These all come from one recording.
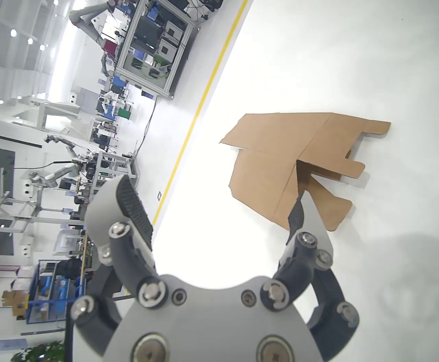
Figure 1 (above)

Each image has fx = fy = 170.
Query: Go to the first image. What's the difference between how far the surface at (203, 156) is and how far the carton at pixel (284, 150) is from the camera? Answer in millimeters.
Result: 227 mm
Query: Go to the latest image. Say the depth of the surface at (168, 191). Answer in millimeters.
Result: 2272 mm
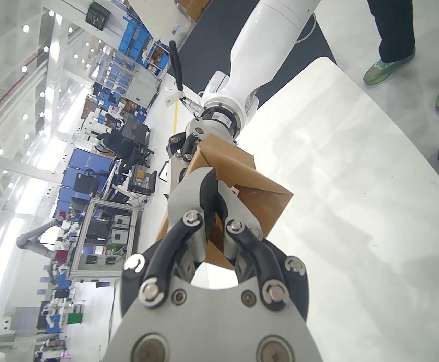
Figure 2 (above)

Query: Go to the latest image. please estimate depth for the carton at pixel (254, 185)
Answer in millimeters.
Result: 157 mm
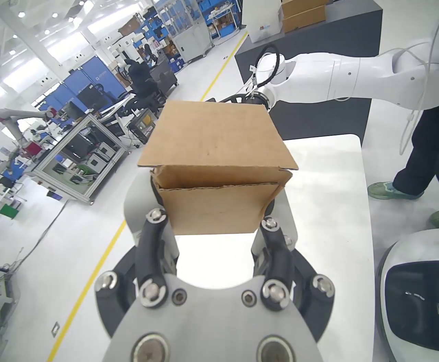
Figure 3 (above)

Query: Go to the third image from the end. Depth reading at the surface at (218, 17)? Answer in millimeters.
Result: 2010 mm
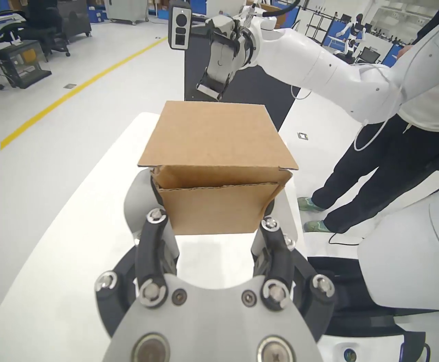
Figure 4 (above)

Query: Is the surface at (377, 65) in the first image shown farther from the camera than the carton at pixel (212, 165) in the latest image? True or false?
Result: true
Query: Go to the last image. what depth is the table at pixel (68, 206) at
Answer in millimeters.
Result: 380 mm
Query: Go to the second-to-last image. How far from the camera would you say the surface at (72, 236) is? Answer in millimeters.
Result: 2358 mm
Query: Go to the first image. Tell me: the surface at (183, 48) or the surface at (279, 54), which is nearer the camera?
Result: the surface at (279, 54)
